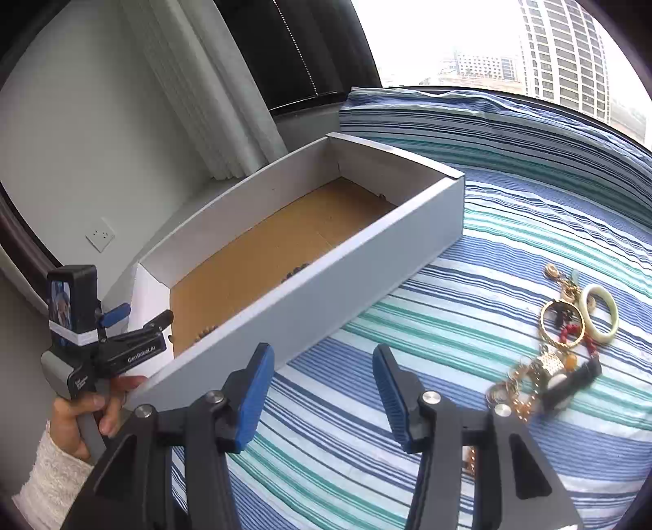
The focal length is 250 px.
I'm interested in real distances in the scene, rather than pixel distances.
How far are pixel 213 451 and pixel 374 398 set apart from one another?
204mm

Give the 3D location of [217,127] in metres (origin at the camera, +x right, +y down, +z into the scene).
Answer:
(-0.313, -0.463, 0.597)

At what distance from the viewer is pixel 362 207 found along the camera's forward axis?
1.367ft

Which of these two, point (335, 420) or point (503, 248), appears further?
point (503, 248)

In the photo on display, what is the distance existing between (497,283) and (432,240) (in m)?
0.10

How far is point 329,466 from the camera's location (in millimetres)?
196

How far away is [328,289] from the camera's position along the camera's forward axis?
0.789ft

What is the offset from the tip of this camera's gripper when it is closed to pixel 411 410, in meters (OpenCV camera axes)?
(0.029, 0.006, -0.058)

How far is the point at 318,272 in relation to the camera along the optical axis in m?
0.22

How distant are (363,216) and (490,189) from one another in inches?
9.44

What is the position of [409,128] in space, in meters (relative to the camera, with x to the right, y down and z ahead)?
(0.188, -0.332, 0.443)

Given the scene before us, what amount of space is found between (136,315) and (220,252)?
216 millimetres

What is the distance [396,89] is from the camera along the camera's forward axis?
450 mm

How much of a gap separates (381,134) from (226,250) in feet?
1.40

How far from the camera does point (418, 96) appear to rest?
1.344 feet

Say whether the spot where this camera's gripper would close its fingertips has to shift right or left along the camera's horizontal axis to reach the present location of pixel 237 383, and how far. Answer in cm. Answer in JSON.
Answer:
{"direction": "left", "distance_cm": 3.4}

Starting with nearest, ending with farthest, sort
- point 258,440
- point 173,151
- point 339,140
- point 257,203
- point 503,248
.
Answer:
point 258,440 → point 503,248 → point 339,140 → point 257,203 → point 173,151

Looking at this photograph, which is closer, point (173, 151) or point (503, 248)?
point (503, 248)

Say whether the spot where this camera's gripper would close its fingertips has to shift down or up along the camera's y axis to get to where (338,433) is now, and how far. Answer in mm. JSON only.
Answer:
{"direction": "down", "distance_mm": 114}

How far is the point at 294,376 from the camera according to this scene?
27.1 cm

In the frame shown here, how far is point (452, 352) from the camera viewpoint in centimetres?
22.7

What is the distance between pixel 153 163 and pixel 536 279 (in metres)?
1.08

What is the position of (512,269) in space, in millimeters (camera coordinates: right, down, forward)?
(243, -17, 252)

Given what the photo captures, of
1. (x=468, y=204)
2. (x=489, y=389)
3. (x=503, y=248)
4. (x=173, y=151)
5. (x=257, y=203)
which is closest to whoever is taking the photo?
(x=489, y=389)

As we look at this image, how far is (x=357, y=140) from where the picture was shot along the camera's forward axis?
0.38 meters

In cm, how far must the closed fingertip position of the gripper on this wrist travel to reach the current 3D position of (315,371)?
15.2
